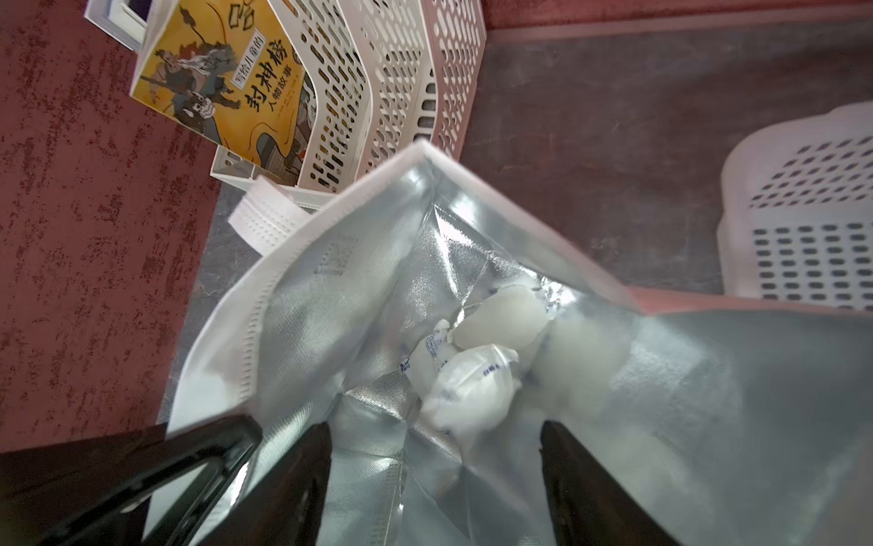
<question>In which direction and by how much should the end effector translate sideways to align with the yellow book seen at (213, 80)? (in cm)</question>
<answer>Best guess: 21.4cm to the left.</answer>
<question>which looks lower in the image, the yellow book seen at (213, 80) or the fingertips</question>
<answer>In the image, the fingertips appear lower than the yellow book seen at (213, 80).</answer>
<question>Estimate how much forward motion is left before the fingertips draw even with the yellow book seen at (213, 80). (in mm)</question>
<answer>Still 275mm.</answer>
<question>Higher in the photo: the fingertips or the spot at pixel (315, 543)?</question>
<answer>In the photo, the fingertips appear higher than the spot at pixel (315, 543).</answer>
